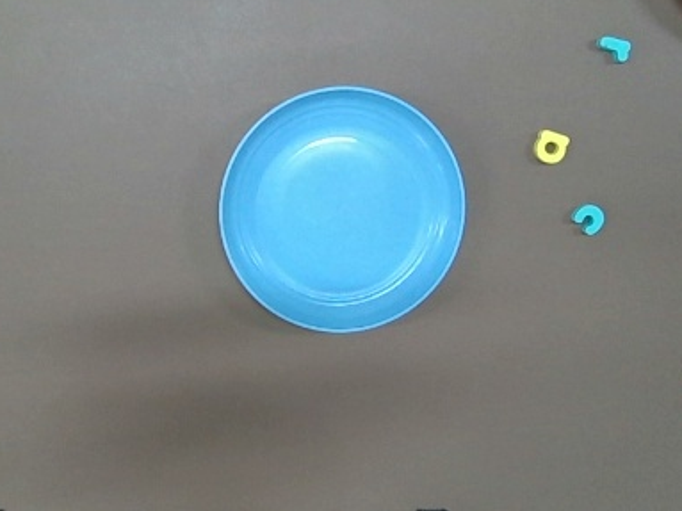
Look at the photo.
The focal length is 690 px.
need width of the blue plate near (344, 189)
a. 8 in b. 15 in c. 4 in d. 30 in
a.
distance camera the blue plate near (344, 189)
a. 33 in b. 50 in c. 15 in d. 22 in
d.
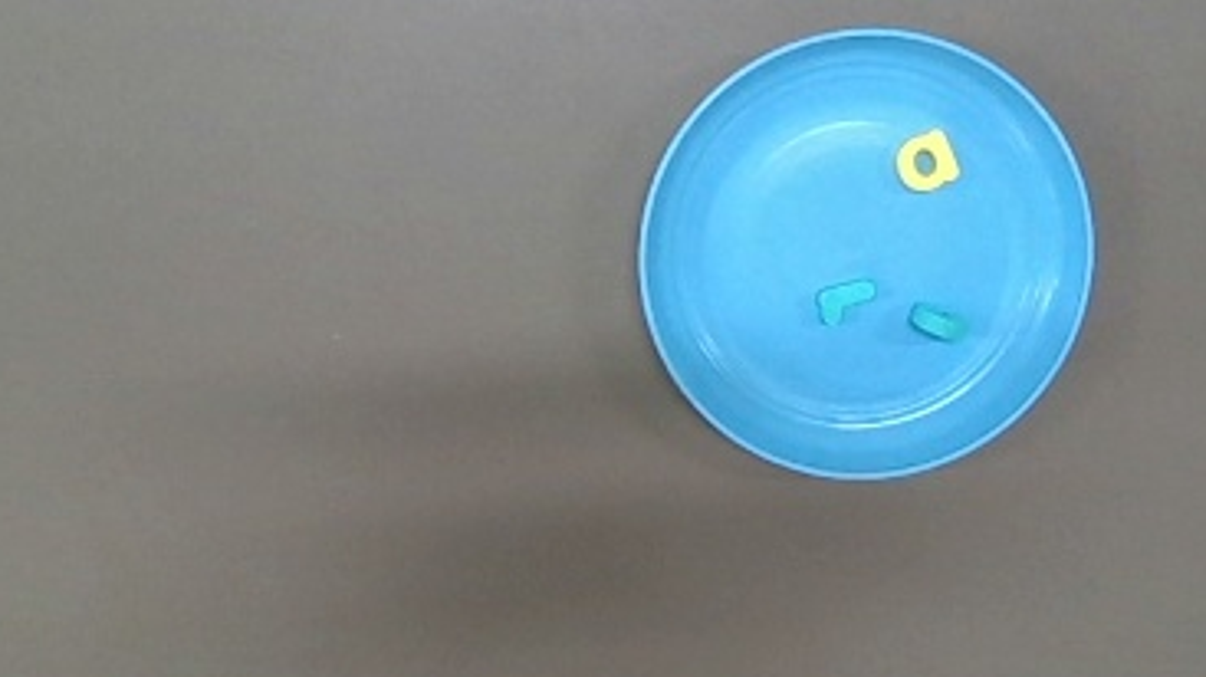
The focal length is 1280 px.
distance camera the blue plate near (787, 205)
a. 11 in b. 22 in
b.
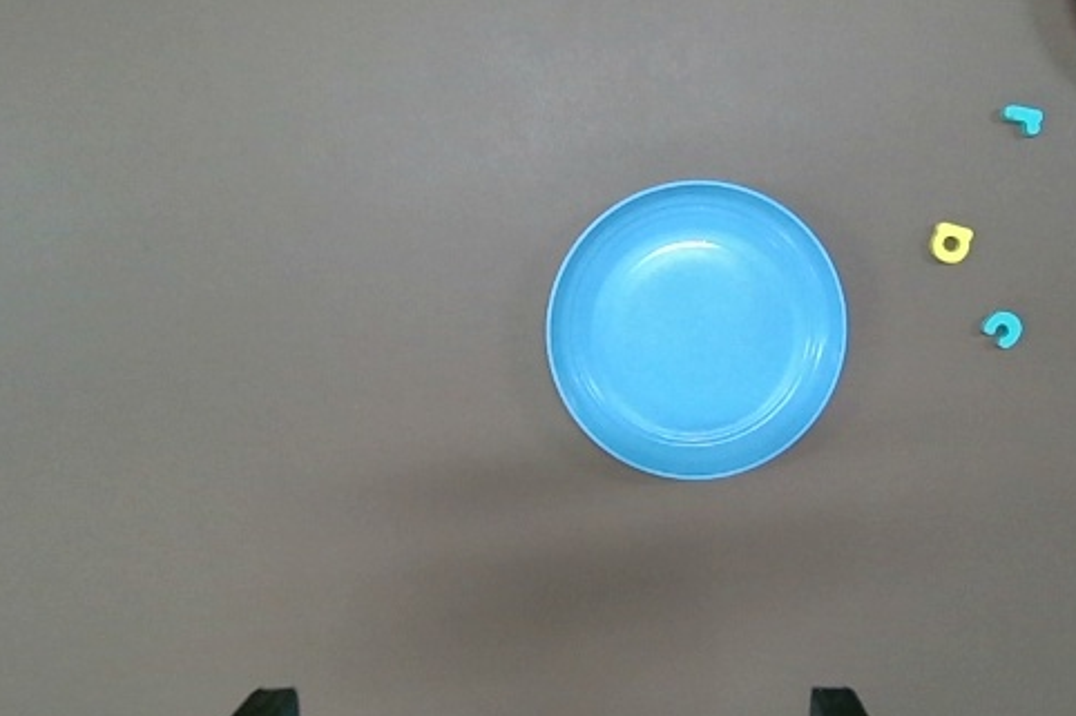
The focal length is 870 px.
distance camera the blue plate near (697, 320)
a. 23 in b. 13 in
a.
